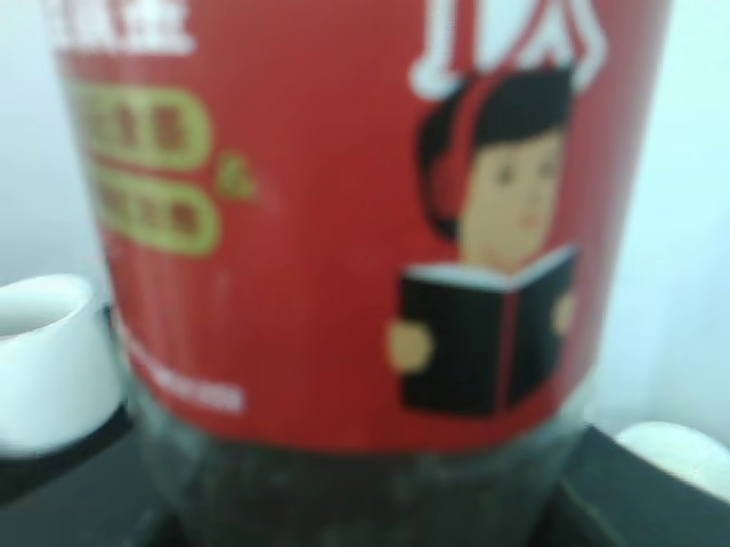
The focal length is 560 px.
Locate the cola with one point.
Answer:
(342, 204)

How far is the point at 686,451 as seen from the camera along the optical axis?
34.2 cm
